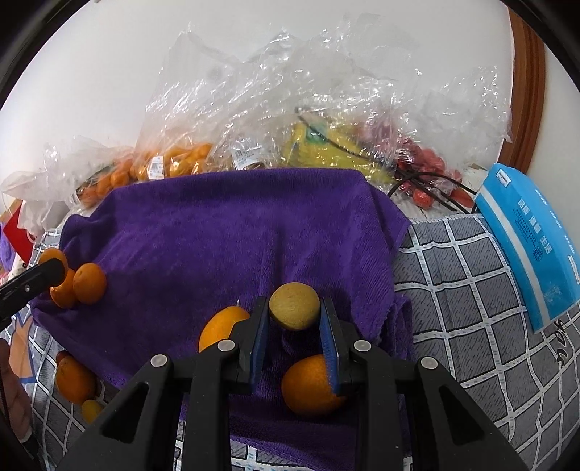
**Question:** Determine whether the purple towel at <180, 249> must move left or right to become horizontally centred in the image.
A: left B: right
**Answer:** B

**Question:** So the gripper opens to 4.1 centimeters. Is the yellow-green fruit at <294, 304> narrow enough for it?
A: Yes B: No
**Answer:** A

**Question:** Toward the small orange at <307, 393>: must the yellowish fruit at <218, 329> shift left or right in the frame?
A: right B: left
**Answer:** A

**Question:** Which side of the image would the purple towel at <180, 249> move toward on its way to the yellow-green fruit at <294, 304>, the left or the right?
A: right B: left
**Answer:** A

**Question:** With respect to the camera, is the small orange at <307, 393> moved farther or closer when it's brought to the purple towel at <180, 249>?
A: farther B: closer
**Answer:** A

